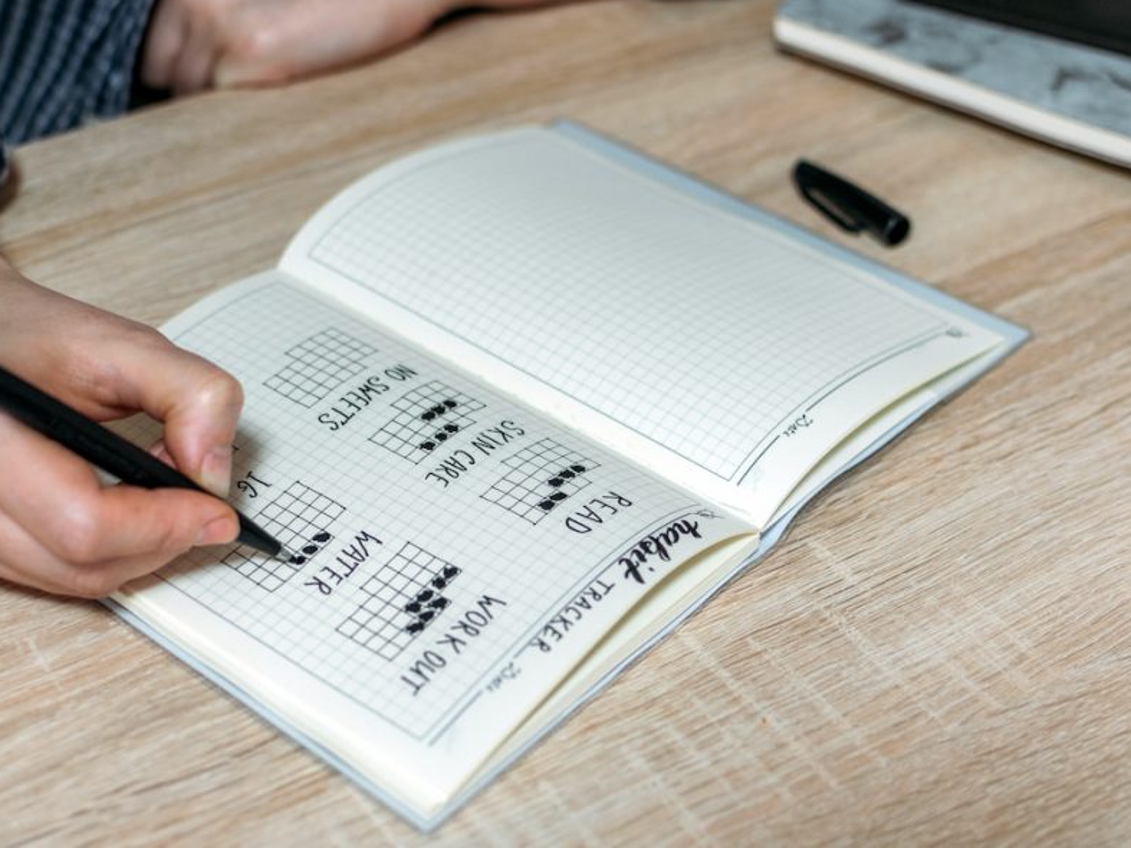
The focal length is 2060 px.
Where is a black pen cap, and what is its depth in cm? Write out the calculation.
Pixel: (850, 203)
Endpoints: (793, 171), (907, 236)
Apparent size = √((907 - 793)² + (236 - 171)²) = 131 px
Physical size ≈ 5.0 cm
Depth = focal length · physical size / apparent size = 2060 · 5.0 / 131 = 78.6 cm
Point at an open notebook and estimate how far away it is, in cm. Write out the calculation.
Pixel: (523, 440)
Endpoints: (171, 647), (841, 249)
Apparent size = √((841 - 171)² + (647 - 249)²) = 779 px
Physical size ≈ 24.9 cm
Depth = focal length · physical size / apparent size = 2060 · 24.9 / 779 = 65.8 cm
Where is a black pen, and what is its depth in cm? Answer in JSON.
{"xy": [72, 430], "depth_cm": 58.1}
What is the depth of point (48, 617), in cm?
61.2
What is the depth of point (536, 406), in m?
0.675
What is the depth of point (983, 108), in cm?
83.8
